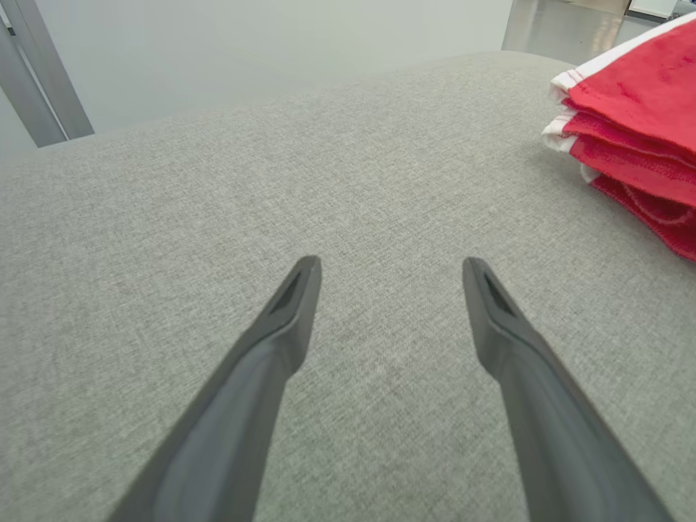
Give the depth of pixel column 585, row 366 relative to the camera. Pixel column 585, row 366 sits about 12.9 cm away.
Does pixel column 254, row 241 appear deeper in the image than pixel column 226, row 328? Write 1 for yes and 0 for no. 1
Pixel column 40, row 476 is how far from the camera? Depth: 10.5 cm.
Tell which is farther away: pixel column 223, row 164 or pixel column 77, row 500. Pixel column 223, row 164 is further away.
How long would a straight line from pixel column 254, row 241 to pixel column 223, row 164 be? roughly 7.9 cm
Depth to pixel column 336, row 283, please. Roughly 15.4 cm.
